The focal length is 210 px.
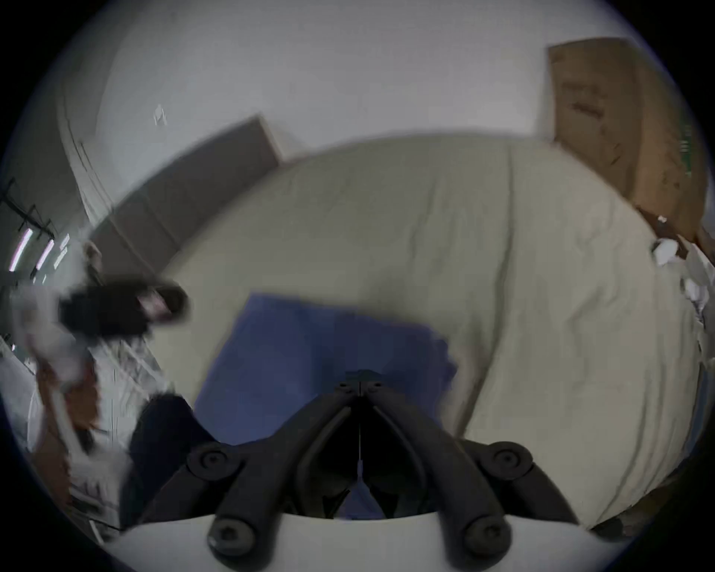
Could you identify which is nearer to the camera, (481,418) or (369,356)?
(481,418)

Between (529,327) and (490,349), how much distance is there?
50 mm

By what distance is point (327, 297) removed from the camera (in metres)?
0.251

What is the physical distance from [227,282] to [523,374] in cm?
44.8

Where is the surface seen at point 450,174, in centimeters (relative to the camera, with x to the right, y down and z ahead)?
(19.9, -24.0, 38.5)

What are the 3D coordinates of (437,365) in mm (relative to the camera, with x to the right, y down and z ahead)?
(68, 68, 165)

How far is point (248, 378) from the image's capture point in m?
0.204

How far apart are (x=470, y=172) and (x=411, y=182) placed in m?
0.141

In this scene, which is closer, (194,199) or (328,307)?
(328,307)

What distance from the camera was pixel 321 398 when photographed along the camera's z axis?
83mm

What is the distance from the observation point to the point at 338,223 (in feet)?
1.167

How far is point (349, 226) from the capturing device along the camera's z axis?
0.341m

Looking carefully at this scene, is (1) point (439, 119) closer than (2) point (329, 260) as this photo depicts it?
No

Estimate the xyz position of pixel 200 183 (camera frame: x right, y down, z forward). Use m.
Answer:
(-0.679, -0.445, 0.678)

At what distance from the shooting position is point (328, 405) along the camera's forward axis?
0.077 m

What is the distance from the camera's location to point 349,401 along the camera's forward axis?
0.084 m

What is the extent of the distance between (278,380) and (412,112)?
1.090 meters

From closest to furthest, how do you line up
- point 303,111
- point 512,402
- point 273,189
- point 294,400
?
point 512,402, point 294,400, point 273,189, point 303,111

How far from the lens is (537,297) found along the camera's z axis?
17.1cm

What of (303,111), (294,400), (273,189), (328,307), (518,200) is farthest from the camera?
(303,111)

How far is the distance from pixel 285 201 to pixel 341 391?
54.7 centimetres

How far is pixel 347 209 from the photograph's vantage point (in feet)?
1.259

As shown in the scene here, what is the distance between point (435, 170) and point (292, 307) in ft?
1.376
